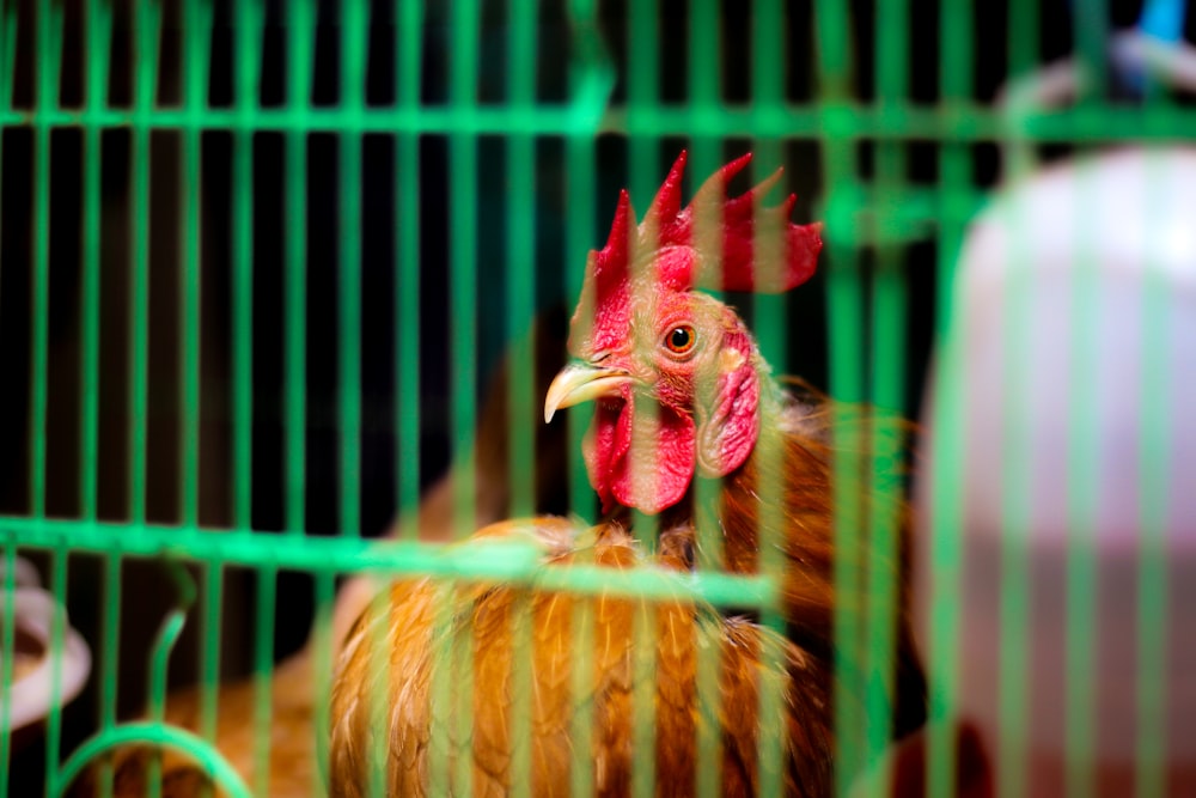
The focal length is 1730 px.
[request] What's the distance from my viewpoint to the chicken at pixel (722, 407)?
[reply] About 54.3 cm
